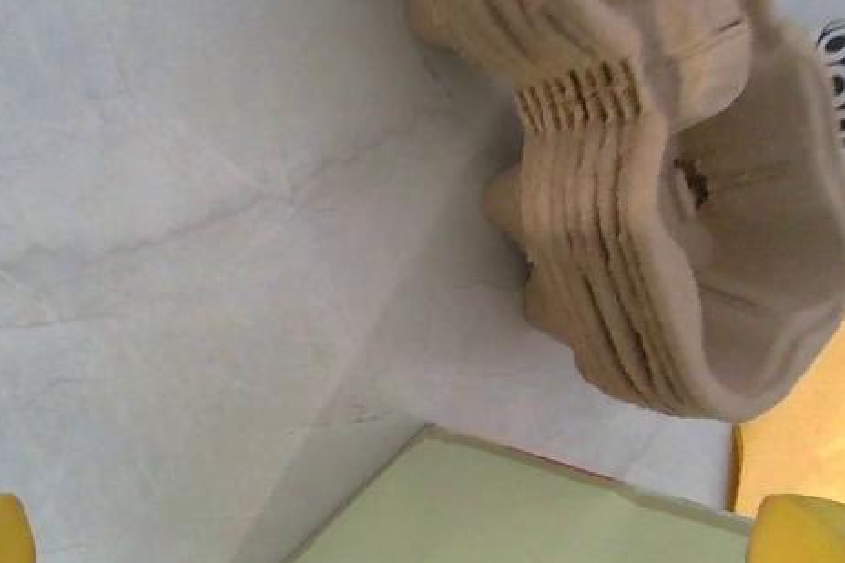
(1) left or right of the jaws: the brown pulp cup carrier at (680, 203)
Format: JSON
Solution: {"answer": "right"}
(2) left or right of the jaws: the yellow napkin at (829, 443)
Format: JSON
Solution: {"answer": "right"}
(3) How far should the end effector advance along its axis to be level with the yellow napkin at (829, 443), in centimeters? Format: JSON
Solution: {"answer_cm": 24.4}
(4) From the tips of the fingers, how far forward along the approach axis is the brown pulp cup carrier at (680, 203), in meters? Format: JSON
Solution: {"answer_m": 0.159}
